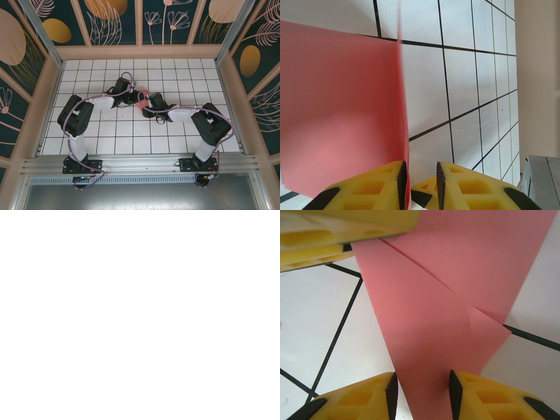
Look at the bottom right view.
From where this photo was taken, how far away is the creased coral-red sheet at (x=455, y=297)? about 10.8 cm
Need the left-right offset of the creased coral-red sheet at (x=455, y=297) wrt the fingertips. 2.0 cm right
